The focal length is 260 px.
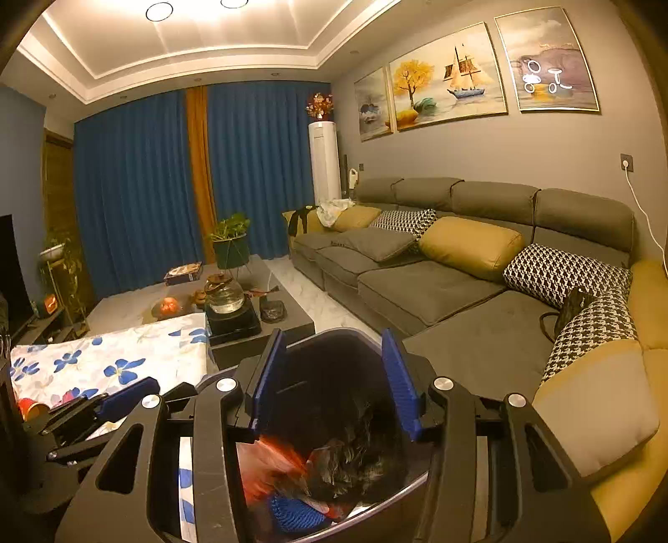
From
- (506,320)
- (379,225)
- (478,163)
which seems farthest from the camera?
(379,225)

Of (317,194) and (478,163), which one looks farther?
(317,194)

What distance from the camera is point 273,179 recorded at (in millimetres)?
3121

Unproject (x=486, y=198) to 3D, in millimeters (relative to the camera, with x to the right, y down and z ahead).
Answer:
(974, -475, 1379)

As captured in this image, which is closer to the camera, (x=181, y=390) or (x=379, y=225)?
(x=181, y=390)

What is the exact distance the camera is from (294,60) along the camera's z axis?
2.340m

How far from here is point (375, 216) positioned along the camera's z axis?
2.232 meters

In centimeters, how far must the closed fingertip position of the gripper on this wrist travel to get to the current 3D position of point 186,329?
47.8

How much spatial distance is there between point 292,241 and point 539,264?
2.185 metres

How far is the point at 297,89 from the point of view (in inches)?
112.09

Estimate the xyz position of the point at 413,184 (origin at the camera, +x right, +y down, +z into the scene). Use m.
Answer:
(0.675, -0.740, 2.004)

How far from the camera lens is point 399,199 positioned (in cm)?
216.0

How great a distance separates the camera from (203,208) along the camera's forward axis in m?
2.826

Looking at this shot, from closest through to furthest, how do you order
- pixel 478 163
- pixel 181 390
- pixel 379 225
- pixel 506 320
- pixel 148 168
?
pixel 181 390
pixel 506 320
pixel 478 163
pixel 379 225
pixel 148 168

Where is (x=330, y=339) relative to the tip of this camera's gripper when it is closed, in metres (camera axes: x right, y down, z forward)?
(-0.004, 0.050, 0.201)

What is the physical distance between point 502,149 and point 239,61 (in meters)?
2.852

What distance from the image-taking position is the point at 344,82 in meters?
2.719

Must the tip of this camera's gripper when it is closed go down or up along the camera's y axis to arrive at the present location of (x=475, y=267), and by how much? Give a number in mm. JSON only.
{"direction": "up", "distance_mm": 64}

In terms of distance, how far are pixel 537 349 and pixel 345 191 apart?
3.004m

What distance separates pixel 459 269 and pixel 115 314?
10.118ft

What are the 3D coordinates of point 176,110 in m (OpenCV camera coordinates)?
(-1.927, -2.003, 2.279)

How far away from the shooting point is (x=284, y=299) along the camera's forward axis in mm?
1174

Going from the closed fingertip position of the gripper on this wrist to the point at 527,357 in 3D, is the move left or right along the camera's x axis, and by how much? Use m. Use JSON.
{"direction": "right", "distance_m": 0.596}

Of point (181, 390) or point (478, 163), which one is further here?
point (478, 163)

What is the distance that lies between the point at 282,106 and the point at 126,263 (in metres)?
2.878

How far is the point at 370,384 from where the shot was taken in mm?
307

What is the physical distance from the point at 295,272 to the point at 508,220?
2.083 m
